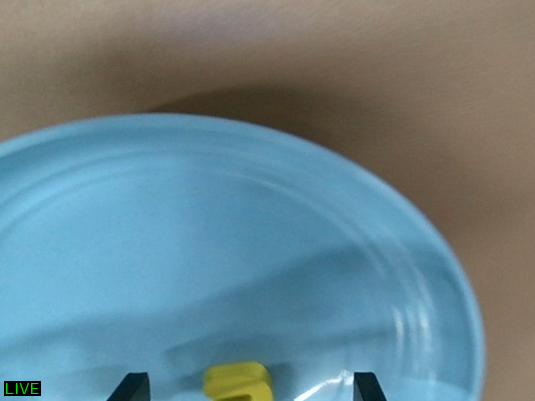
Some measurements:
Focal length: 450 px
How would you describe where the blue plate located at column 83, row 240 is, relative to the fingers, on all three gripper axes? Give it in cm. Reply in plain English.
I'd say 5.0 cm to the left, 5.9 cm up and 2.4 cm back.
